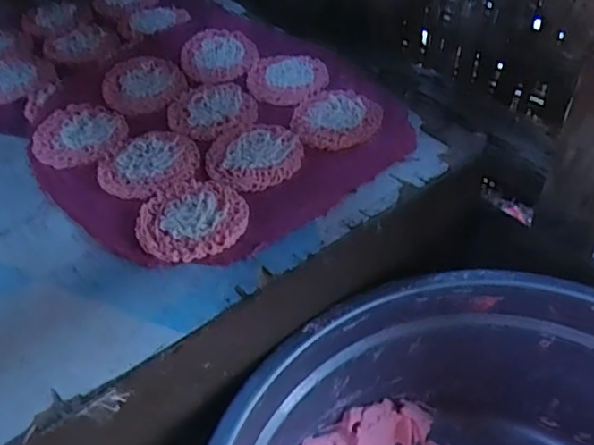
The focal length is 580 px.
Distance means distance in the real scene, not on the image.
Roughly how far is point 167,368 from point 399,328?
20.3 centimetres

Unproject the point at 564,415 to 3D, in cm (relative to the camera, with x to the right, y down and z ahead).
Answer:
(24.2, 17.4, 51.9)

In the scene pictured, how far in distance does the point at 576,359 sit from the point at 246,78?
0.390 meters

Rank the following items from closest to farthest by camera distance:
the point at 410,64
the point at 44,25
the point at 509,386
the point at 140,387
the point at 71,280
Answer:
1. the point at 140,387
2. the point at 71,280
3. the point at 509,386
4. the point at 44,25
5. the point at 410,64

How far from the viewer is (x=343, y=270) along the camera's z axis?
0.442 metres

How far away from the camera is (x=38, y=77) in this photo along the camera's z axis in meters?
0.578

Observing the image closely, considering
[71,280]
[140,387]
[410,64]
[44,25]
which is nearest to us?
[140,387]

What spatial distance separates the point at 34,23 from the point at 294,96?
33.8 centimetres

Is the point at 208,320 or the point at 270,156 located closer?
the point at 208,320

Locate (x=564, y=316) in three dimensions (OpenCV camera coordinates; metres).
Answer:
(0.216, 0.076, 0.462)

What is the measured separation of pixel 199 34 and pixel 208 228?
0.277m

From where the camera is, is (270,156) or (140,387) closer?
(140,387)

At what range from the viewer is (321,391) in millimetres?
465

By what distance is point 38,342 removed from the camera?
37.5 cm

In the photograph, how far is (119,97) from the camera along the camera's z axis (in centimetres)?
54.6

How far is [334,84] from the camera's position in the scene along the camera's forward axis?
1.821ft

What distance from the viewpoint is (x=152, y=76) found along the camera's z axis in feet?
1.848

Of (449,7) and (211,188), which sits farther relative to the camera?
(449,7)

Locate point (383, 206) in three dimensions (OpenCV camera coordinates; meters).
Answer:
(0.065, -0.012, 0.438)

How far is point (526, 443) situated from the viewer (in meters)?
0.538

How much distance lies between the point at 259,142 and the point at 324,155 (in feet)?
0.181

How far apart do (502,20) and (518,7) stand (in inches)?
0.96

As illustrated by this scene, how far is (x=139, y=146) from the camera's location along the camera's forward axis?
1.614ft
